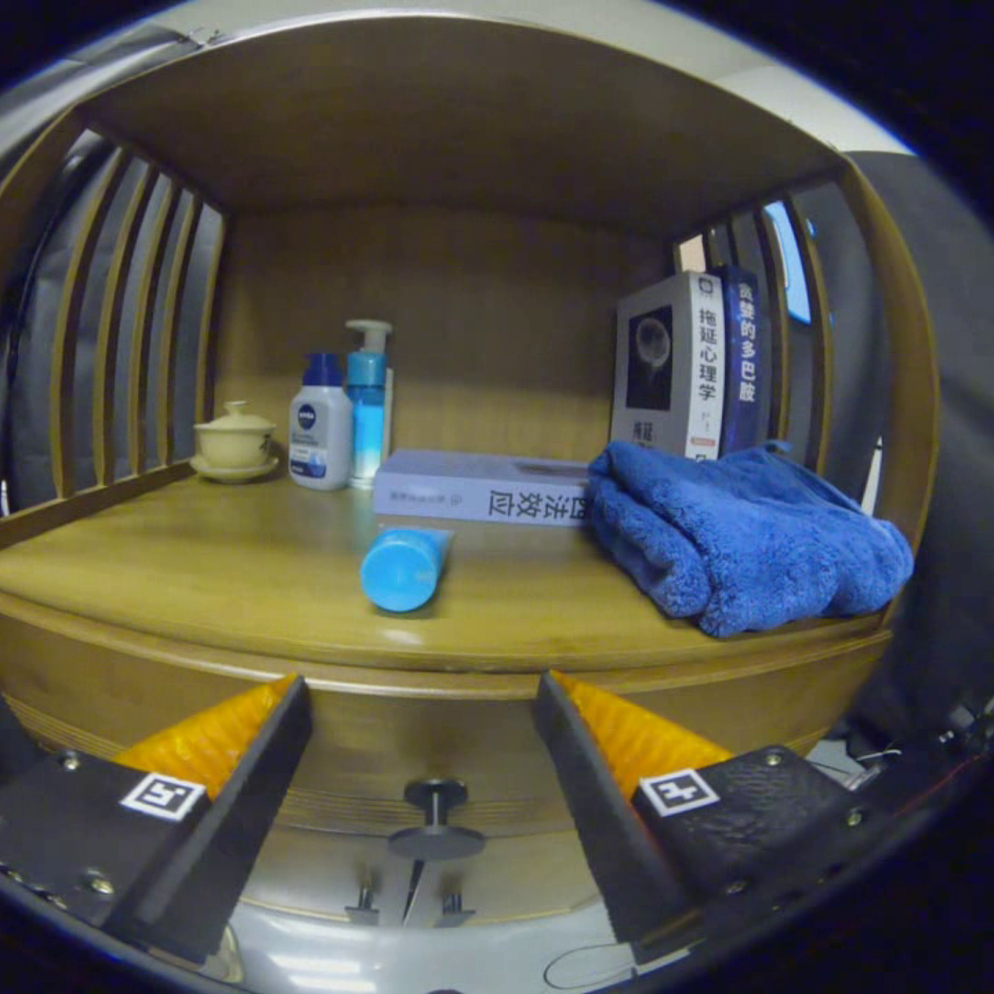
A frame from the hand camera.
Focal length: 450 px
Which one is more in the foreground, the folded blue towel or the desk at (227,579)?
The folded blue towel.
Planning a pinch grasp: is the blue tube narrower than the 2 inches finger gap?
Yes.
Which lies at a shorter distance from the camera: the small lidded cup or the wooden cabinet?
The wooden cabinet.
Tell me the distance from the camera to the flat book.
12.8 inches.
Tell me the distance from the camera to the blue tube.
7.0 inches.
